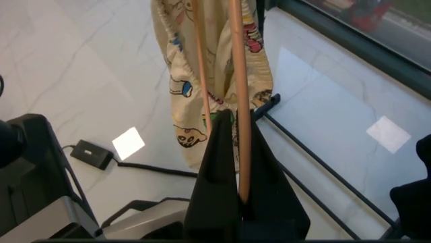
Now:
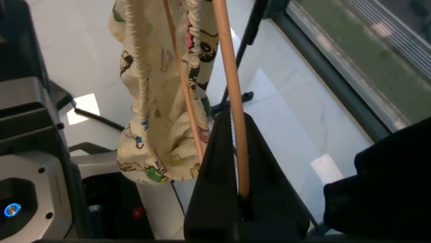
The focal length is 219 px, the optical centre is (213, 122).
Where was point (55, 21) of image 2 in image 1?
[80, 87]
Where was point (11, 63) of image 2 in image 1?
[43, 188]
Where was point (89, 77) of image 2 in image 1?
[122, 129]
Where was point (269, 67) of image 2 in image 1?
[288, 60]
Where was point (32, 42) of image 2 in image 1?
[55, 156]
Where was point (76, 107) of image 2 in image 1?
[119, 162]
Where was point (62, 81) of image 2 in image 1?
[101, 140]
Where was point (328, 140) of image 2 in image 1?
[380, 119]
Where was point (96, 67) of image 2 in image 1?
[125, 117]
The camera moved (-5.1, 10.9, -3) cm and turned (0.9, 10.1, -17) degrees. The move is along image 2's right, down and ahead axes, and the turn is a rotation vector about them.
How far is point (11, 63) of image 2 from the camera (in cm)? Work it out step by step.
Match in image 1: (43, 188)
Lens distortion: small
Without the rotation = (43, 188) rotated by (-0.9, -10.1, 17) degrees = (-46, 135)
Parallax in y = 135 − 63 = 72 px
Pixels from centre = 135 − 122 = 13 px
Depth = (focal length × move down − pixels from centre × move ahead) / parallax = (219 × 10.9 − 13 × (-3)) / 72 = (2387.1 − (-39)) / 72 = 2426.1 / 72 = 33.7 cm
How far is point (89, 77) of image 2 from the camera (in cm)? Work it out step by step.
Match in image 1: (122, 129)
Lens distortion: small
Without the rotation = (122, 129) rotated by (-0.9, -10.1, 17) degrees = (75, 98)
Parallax in y = 98 − 77 = 21 px
Pixels from centre = 98 − 122 = -24 px
Depth = (focal length × move down − pixels from centre × move ahead) / parallax = (219 × 10.9 − (-24) × (-3)) / 21 = (2387.1 − 72) / 21 = 2315.1 / 21 = 110.2 cm
